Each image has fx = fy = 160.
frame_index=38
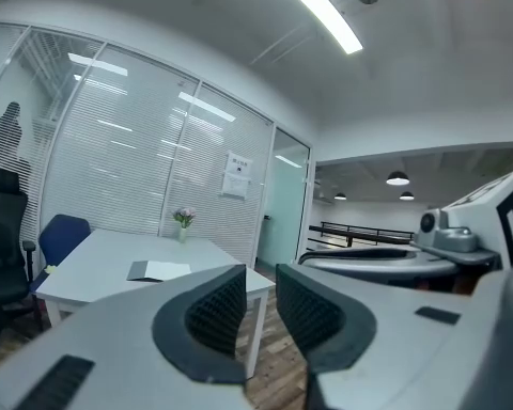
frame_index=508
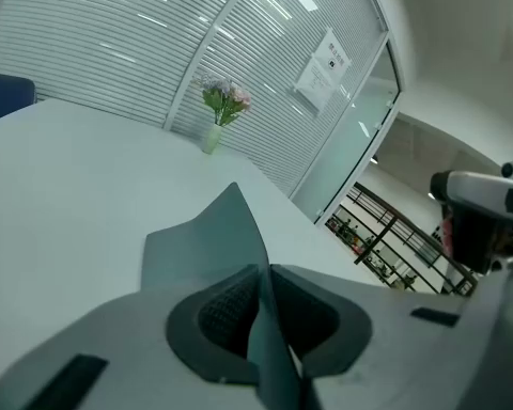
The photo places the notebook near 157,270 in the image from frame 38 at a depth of 2.3 feet.
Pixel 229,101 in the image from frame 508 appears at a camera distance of 1.7 feet.
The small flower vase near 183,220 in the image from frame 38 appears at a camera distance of 4.3 feet.
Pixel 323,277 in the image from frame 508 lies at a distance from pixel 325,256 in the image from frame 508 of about 1.2 feet.
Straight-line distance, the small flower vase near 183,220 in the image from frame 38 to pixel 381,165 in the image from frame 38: 16.6 feet.
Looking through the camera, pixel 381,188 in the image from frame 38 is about 14.5 feet away.
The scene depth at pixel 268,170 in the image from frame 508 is 3.6 feet.
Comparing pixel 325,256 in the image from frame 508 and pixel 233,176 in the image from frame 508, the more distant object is pixel 233,176 in the image from frame 508.
